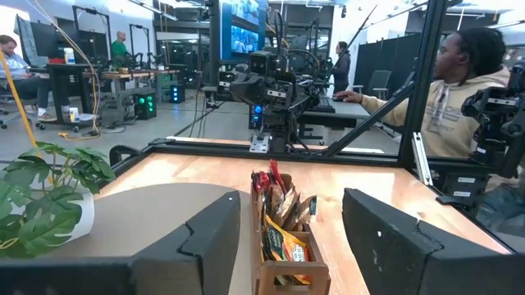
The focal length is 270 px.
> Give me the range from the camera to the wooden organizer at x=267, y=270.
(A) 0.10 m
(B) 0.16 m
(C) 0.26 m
C
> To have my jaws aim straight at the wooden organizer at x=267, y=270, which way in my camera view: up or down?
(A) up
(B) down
B
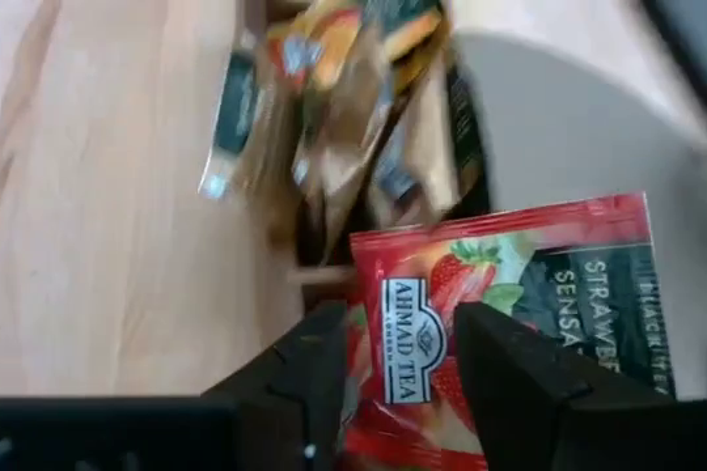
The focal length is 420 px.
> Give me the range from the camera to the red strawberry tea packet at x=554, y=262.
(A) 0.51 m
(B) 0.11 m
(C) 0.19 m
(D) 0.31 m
B
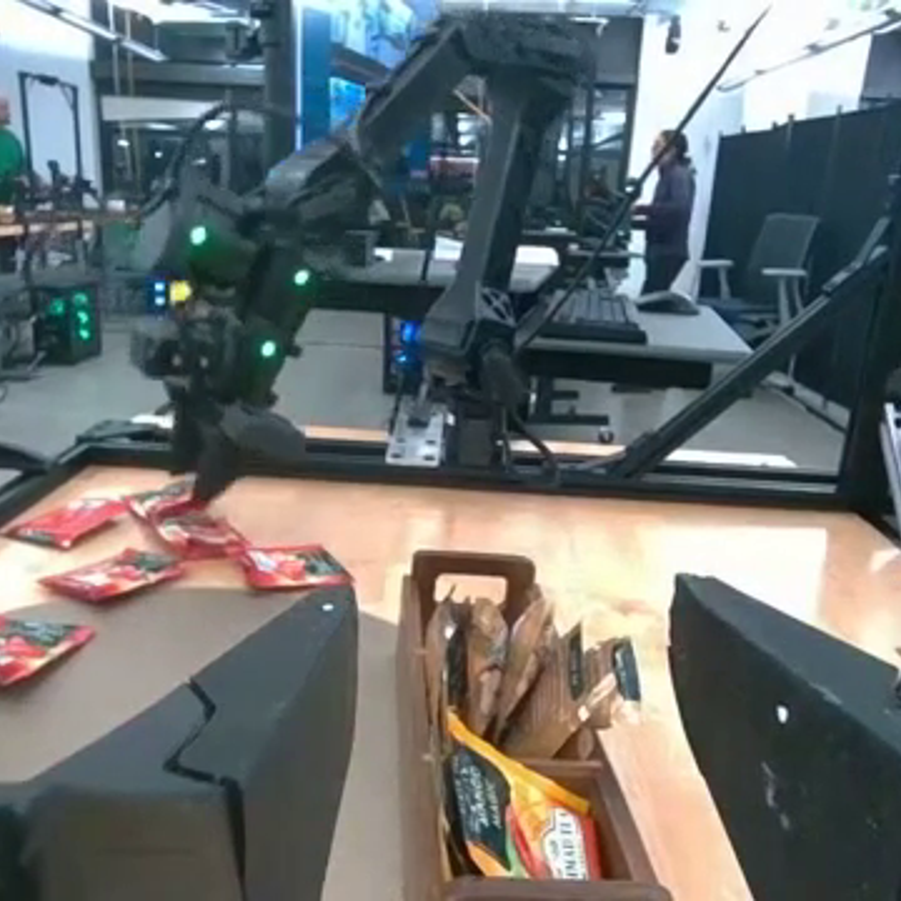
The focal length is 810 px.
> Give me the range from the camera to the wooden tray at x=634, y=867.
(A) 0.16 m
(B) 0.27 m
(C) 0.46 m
B
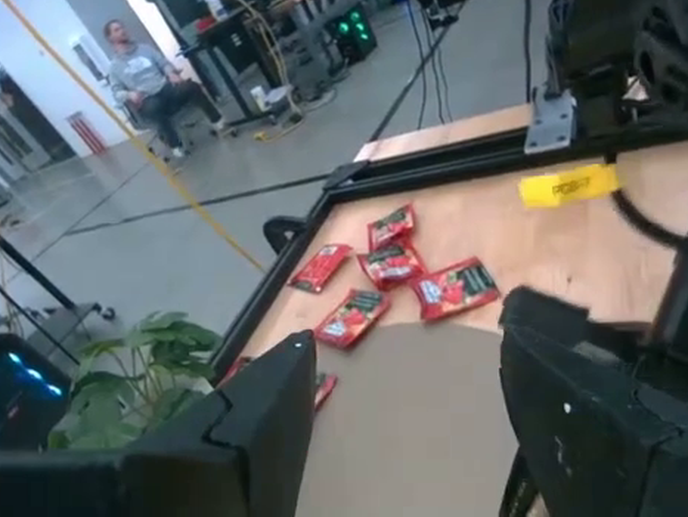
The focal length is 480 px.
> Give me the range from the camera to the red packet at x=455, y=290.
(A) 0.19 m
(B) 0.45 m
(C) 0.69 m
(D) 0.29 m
B
